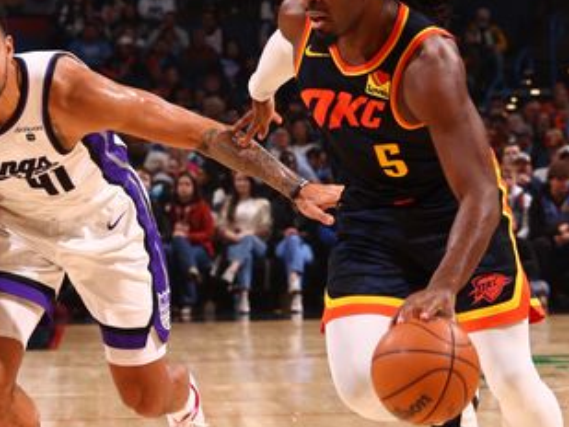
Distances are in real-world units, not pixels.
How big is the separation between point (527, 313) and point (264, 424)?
3.53 meters

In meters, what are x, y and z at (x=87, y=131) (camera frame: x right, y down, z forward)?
(-0.62, -0.26, 5.57)

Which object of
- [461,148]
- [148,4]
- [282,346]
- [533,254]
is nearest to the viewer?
[461,148]

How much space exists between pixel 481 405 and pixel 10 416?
12.7 ft

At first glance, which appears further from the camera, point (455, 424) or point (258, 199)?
point (258, 199)

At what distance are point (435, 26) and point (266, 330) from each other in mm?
9124

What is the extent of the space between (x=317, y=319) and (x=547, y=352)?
4.12 metres

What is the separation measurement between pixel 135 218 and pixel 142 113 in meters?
0.65

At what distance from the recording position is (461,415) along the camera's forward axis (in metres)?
5.23

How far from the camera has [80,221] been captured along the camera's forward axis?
5.81 meters

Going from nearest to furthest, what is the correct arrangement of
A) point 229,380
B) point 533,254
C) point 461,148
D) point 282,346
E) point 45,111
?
1. point 461,148
2. point 45,111
3. point 229,380
4. point 282,346
5. point 533,254

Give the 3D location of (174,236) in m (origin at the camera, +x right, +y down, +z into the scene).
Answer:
(-1.00, 0.21, 15.98)

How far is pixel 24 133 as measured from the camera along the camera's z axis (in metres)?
5.50

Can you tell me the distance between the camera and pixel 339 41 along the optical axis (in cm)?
507

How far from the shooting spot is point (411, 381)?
453 centimetres

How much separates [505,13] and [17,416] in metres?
17.8

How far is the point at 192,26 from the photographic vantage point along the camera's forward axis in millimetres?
21954

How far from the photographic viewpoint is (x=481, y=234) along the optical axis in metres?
4.51

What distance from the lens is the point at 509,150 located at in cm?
1581

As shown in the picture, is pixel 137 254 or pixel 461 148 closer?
pixel 461 148

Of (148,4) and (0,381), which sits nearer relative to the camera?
(0,381)

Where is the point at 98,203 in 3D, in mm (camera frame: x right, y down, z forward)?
(-610, -33, 5807)

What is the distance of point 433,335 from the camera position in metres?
4.52
